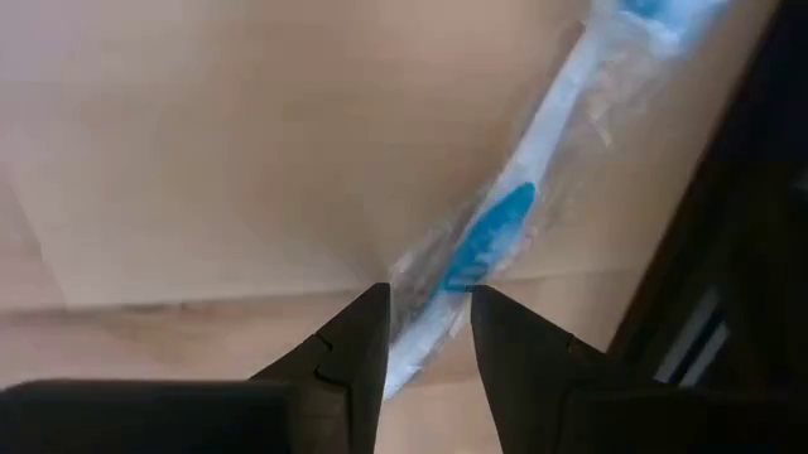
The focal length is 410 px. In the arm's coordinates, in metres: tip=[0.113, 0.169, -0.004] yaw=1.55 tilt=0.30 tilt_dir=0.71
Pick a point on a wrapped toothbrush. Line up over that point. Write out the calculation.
Wrapped toothbrush: pixel (505, 227)
Spot straight below the gripper: (433, 283)
Gap right in the image ≈ 0.019 m
Gap up in the image ≈ 0.015 m
Image right, in the arm's axes = (cos(yaw), sin(yaw)) = (cos(1.55), sin(1.55)) = (0.021, 1.000)
Image up, in the arm's axes = (-sin(yaw), cos(yaw)) = (-1.000, 0.021)
Move = gap right × image right + gap up × image up = 0.019 × (0.021, 1.000) + 0.015 × (-1.000, 0.021) = (-0.015, 0.019) m
New position = tip + move = (0.113, 0.169) + (-0.015, 0.019) = (0.098, 0.188) m
Distance to move = √((-0.015)² + 0.019²) = 0.024 m
Lined up to begin with (within 0.02 m)? 0.024 ≥ 0.02, so no
